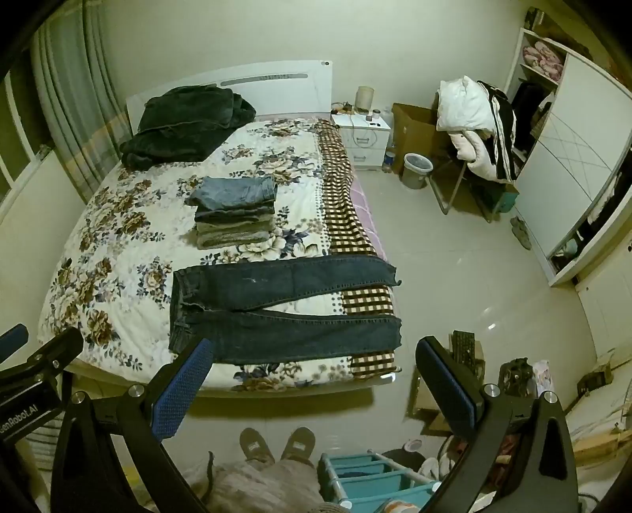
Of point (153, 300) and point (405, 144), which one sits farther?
point (405, 144)

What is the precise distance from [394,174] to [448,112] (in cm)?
78.4

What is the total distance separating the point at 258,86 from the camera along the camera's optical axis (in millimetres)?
1495

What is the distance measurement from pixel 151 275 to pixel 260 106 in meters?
1.659

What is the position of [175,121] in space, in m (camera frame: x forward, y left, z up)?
(1.102, 0.839, 0.876)

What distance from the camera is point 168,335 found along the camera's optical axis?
53.7 centimetres

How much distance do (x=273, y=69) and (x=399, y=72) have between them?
105.8 centimetres

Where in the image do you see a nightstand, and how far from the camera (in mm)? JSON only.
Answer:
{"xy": [363, 138], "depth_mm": 1694}

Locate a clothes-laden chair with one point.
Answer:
(474, 130)

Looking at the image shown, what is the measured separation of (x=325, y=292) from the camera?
634mm

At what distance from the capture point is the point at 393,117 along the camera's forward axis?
1.764 meters

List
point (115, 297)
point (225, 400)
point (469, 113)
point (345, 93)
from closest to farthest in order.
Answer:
1. point (115, 297)
2. point (225, 400)
3. point (469, 113)
4. point (345, 93)

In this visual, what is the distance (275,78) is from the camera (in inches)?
57.95

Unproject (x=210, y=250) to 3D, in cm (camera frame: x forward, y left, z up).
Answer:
(68.5, 31.4, 4.8)

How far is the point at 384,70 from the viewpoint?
4.881 ft

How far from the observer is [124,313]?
1.771 feet

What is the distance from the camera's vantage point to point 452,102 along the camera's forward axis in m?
1.238

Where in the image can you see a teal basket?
[375,481]

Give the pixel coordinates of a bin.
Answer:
(416, 169)

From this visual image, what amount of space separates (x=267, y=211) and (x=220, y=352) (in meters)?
0.426

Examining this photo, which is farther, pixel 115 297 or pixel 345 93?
pixel 345 93
